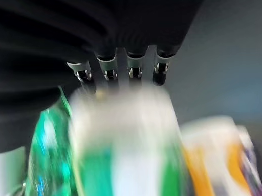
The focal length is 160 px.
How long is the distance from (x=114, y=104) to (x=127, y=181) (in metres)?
0.04

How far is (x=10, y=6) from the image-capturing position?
39 mm

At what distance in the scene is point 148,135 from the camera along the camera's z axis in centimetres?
8.1

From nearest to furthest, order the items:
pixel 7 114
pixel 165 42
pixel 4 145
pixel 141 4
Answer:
pixel 141 4 → pixel 165 42 → pixel 7 114 → pixel 4 145

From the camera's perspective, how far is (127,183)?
73 mm

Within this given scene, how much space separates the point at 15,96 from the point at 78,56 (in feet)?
0.11

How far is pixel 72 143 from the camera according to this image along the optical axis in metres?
0.08

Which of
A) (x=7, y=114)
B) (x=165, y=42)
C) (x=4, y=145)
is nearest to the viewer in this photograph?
(x=165, y=42)

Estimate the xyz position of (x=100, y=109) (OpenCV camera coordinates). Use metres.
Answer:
(-0.017, 0.007, 0.087)

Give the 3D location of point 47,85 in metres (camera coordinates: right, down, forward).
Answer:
(-0.035, -0.005, 0.068)

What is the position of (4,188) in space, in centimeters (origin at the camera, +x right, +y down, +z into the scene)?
(-11.4, 8.1, 14.0)

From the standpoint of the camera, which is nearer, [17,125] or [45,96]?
[45,96]

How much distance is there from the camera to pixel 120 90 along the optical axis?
3.60 inches

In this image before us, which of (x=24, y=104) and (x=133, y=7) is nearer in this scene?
(x=133, y=7)

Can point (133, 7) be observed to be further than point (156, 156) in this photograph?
No

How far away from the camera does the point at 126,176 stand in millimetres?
74

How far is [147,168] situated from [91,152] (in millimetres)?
29

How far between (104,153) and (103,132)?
1.0 cm

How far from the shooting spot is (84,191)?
7.3 centimetres

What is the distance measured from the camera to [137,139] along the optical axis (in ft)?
0.27

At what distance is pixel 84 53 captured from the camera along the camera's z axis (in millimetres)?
63

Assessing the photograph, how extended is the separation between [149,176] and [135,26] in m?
0.07
